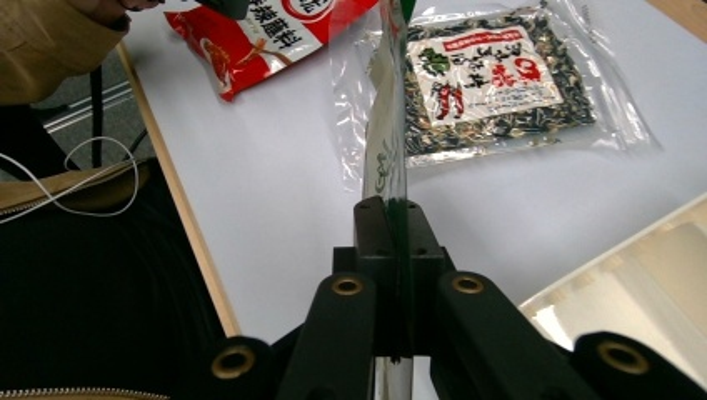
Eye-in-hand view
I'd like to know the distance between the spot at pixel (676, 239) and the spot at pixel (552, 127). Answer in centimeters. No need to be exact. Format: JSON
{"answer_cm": 12}
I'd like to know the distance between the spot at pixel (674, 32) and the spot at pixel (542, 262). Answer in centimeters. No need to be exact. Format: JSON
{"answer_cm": 29}
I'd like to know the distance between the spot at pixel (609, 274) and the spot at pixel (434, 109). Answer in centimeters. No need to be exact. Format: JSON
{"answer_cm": 19}
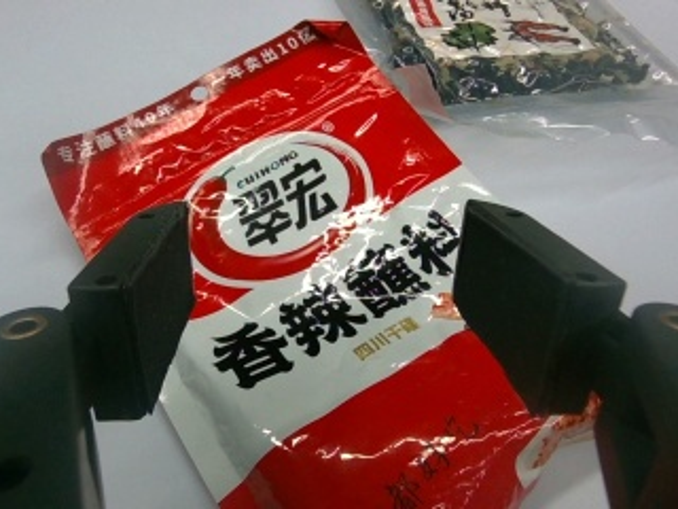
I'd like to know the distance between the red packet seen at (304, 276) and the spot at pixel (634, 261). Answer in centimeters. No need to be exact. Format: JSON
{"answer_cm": 14}
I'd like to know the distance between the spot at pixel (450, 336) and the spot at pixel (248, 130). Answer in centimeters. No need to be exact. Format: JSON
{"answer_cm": 12}
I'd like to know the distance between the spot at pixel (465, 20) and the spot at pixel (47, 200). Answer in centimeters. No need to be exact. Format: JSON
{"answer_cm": 25}
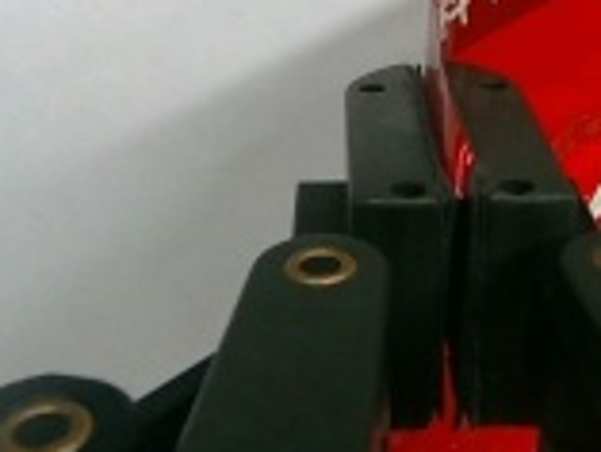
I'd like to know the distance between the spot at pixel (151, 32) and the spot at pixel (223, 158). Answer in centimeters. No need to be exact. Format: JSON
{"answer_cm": 3}
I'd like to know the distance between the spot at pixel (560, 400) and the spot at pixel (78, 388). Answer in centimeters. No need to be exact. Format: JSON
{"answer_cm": 4}
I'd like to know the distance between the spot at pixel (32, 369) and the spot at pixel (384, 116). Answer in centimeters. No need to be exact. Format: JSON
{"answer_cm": 6}
